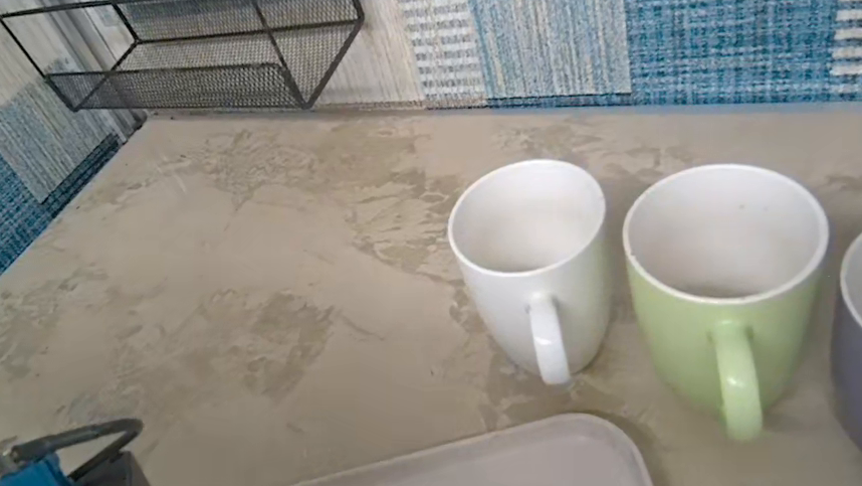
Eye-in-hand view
Is the list [the white mug near (x=528, y=214), the green mug near (x=723, y=235)] already sorted by image x from largest to smallest, with x growing rightward?
no
After rotating the image 360 degrees, does the green mug near (x=723, y=235) appear to the left of the white mug near (x=528, y=214)?
no
